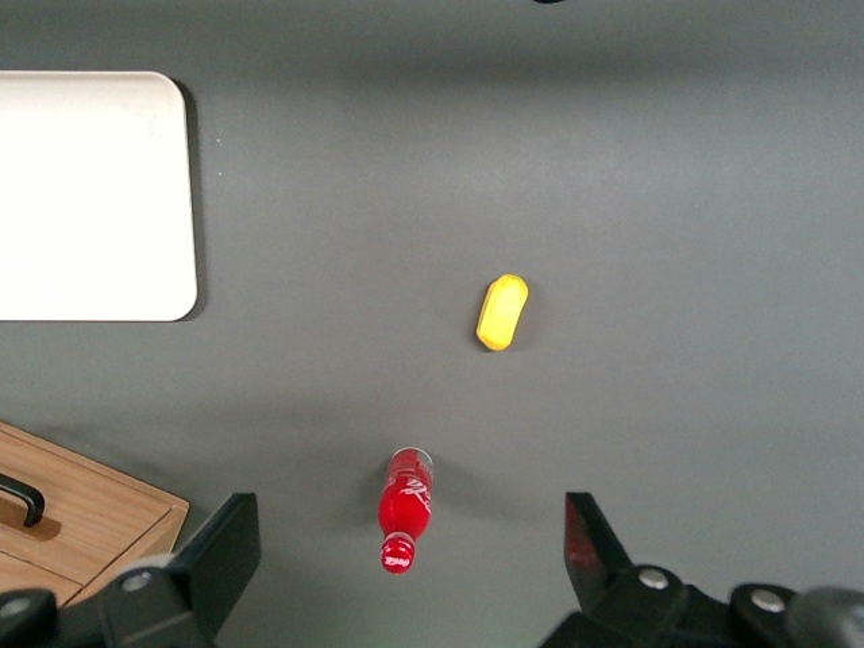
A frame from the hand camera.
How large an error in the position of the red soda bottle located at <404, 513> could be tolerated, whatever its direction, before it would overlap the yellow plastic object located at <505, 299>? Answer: 14.4 centimeters
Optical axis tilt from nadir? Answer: 8°
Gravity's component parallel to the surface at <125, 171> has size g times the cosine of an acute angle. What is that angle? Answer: 90°
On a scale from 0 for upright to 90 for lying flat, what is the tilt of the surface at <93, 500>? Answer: 7°
